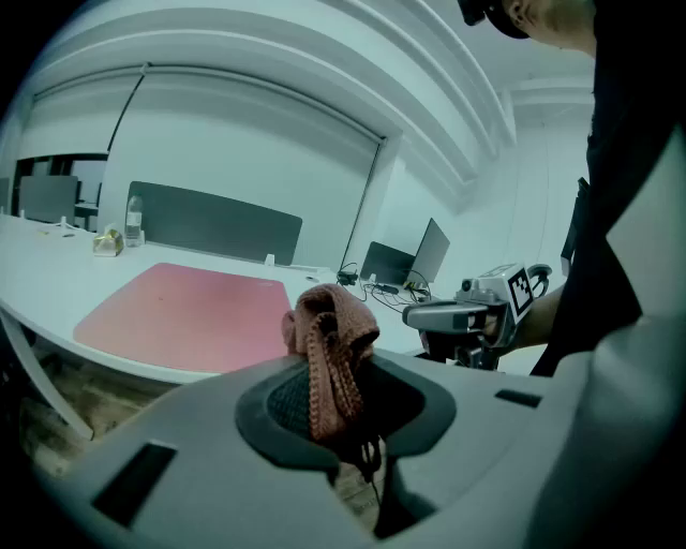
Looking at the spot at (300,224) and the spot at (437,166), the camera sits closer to the spot at (300,224).
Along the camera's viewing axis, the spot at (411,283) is 1126 mm out.
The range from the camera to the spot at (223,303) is 336 mm.
